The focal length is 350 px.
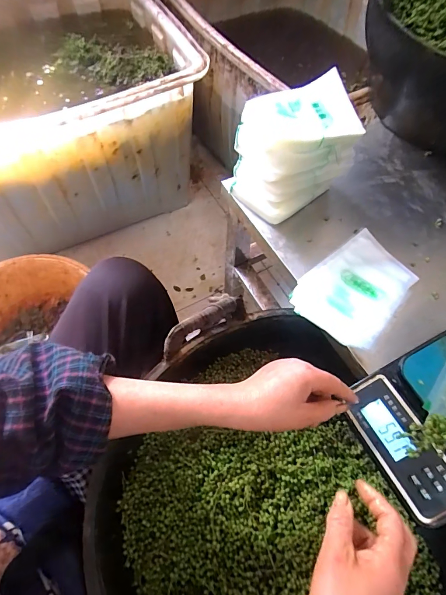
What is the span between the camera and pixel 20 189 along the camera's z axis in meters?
0.772

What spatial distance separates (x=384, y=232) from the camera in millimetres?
560

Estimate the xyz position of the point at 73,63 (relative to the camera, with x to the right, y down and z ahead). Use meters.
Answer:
(-0.395, -0.619, 0.922)

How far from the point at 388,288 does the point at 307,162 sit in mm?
209

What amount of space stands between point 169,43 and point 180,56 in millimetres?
52

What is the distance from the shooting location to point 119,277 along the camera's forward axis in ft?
1.485

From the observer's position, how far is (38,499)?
362mm

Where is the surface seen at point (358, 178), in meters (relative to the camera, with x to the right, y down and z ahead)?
(0.241, -0.211, 0.620)

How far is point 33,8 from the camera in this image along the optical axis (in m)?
1.034

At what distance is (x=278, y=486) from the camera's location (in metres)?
0.460

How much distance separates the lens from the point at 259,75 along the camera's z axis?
782 mm

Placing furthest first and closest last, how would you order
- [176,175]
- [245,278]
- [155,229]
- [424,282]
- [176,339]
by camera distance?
[155,229] → [176,175] → [245,278] → [424,282] → [176,339]

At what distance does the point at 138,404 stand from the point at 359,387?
10.03 inches

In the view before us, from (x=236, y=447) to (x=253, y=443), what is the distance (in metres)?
0.024

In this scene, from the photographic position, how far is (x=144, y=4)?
100.6 cm

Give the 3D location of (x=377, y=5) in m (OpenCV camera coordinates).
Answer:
(0.253, -0.478, 0.573)

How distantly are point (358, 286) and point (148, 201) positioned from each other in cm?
72.7

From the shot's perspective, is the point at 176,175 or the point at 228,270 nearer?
the point at 228,270

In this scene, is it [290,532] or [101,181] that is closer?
[290,532]

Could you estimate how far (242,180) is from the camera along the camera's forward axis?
22.01 inches

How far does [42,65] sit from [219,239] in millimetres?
657

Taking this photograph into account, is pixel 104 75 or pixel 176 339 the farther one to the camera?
pixel 104 75

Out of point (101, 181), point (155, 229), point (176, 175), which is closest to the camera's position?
point (101, 181)
